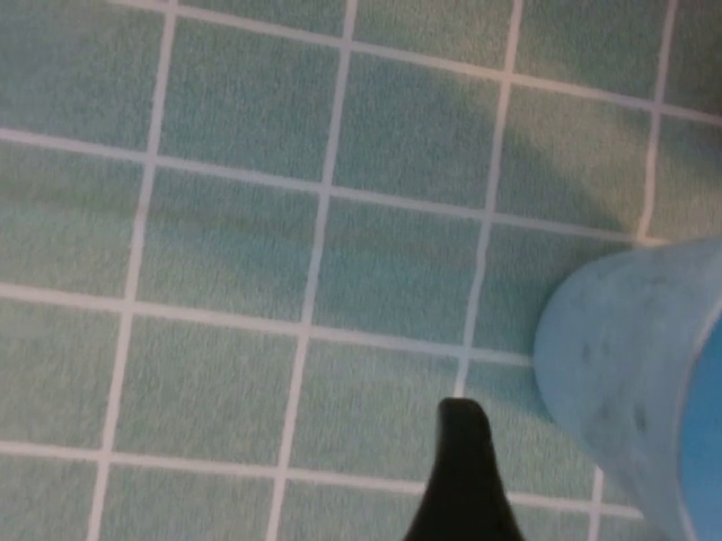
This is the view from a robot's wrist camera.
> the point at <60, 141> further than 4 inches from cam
Yes.
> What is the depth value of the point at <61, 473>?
It's 7.2 inches away.
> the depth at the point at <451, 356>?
Approximately 7.7 inches.
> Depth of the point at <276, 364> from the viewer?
I'd estimate 7.4 inches.
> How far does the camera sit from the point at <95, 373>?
Approximately 7.2 inches.
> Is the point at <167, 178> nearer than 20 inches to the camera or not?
Yes.
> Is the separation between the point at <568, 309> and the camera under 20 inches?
Yes.
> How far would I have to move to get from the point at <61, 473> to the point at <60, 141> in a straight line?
Estimated: 3.5 inches.
